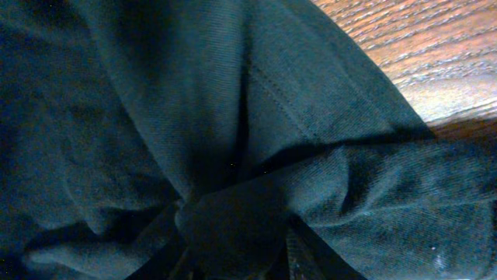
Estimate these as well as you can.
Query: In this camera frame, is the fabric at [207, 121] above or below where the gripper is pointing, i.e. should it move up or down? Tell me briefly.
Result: In the picture, up.
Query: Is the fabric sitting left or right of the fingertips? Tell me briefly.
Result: Left, as far as I can tell.
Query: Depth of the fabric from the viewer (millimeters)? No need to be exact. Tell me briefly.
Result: Around 94 mm.
